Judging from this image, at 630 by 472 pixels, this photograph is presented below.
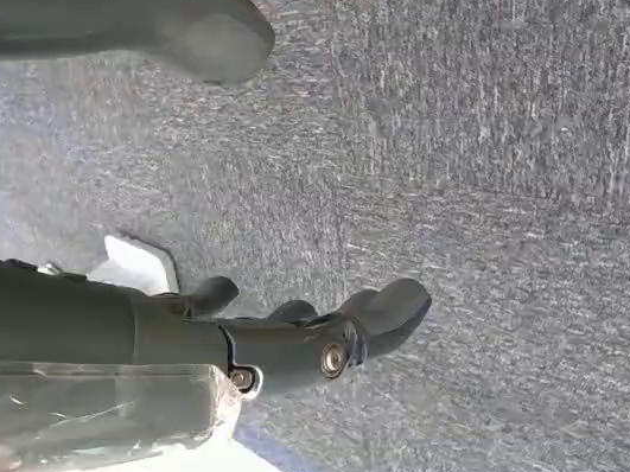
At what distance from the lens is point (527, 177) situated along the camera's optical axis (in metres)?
0.590

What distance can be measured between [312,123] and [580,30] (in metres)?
0.372

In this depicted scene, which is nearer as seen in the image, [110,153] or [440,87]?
[440,87]

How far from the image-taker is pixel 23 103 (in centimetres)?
145.1

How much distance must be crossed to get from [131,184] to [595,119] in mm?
991

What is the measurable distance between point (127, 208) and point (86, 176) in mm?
199

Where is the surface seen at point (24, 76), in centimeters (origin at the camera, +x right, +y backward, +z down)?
(-81.4, -138.0, -44.7)

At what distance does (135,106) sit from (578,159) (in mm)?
855

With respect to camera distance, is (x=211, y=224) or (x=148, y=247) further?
(x=148, y=247)

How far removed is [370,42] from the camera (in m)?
0.651

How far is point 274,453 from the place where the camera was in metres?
1.235

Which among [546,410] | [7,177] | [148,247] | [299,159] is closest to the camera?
[546,410]

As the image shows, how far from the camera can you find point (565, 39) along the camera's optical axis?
1.684 ft

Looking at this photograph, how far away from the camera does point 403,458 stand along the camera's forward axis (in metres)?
0.926

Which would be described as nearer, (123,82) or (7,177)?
(123,82)

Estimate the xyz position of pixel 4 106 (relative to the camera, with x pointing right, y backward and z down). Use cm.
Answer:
(-98.8, -156.4, -41.3)

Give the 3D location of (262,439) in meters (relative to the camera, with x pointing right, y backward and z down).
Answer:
(-0.129, -1.243, 0.495)

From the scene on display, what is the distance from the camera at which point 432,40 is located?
600 mm

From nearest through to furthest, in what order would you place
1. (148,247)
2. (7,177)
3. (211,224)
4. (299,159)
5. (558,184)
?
(558,184) → (299,159) → (211,224) → (148,247) → (7,177)

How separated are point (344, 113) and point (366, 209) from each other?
0.467ft

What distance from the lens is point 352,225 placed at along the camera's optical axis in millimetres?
790

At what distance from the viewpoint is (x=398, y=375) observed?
0.852 meters

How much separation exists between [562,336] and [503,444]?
222 mm
